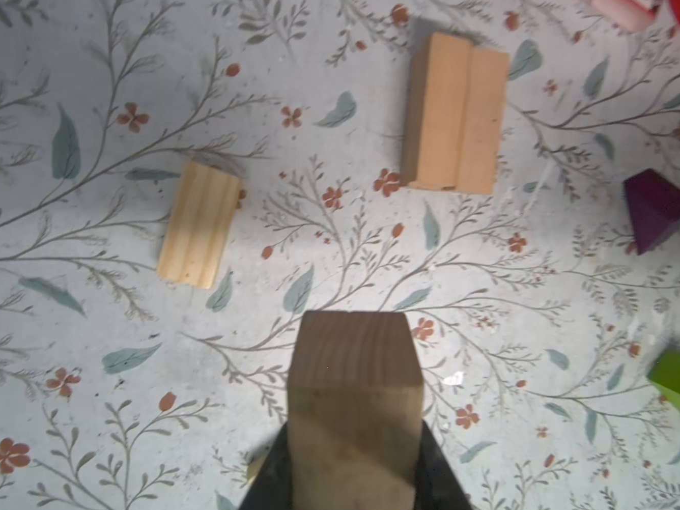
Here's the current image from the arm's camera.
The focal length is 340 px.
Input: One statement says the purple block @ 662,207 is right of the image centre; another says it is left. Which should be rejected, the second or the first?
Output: the second
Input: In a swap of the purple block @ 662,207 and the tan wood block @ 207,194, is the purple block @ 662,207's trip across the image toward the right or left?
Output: left
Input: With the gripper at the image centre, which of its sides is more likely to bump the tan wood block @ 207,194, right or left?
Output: left
